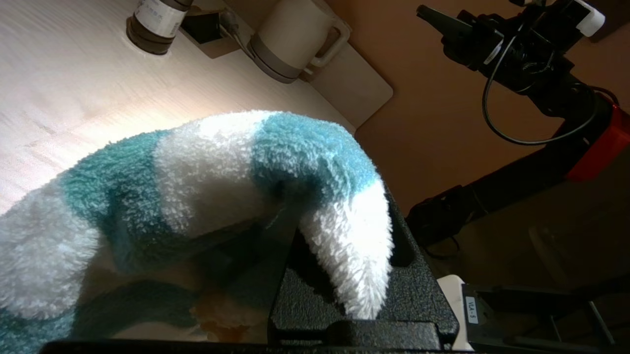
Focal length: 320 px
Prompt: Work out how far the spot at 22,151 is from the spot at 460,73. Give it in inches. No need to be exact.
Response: 31 inches

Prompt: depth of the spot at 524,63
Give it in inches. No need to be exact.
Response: 16 inches

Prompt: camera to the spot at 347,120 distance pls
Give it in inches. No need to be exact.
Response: 36 inches

